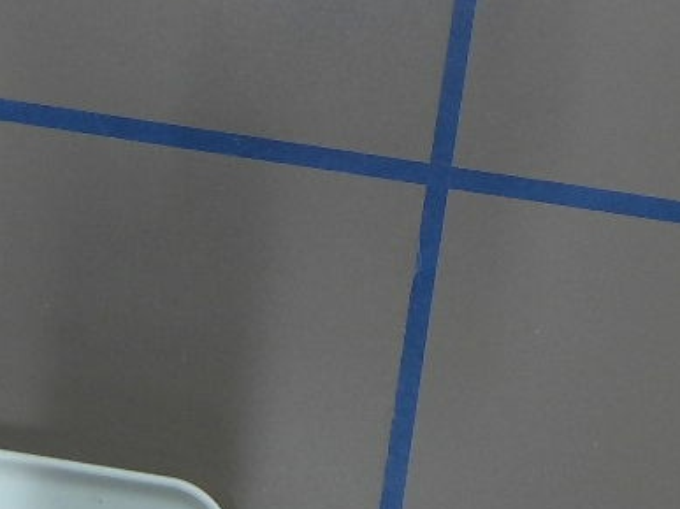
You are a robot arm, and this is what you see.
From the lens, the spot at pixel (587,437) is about 37.7 centimetres away.
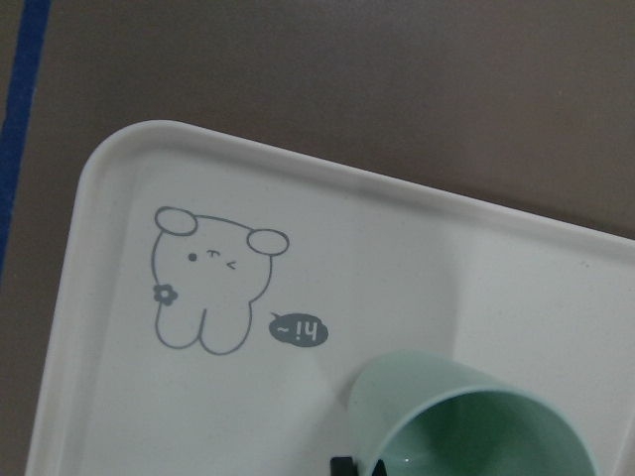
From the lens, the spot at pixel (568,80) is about 23.0 centimetres away.
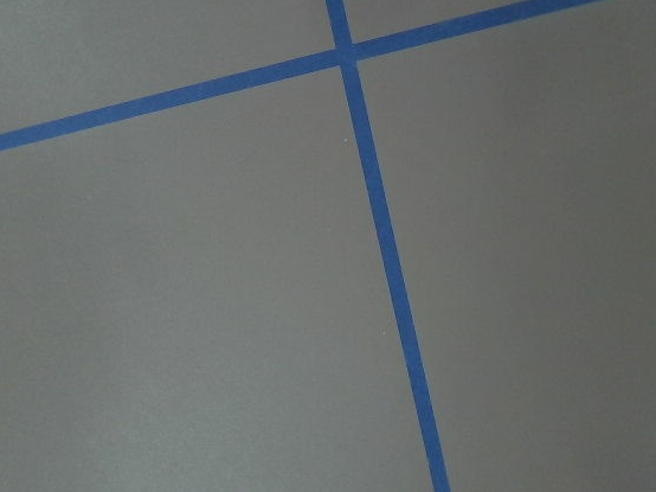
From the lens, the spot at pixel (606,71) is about 31.0 centimetres away.
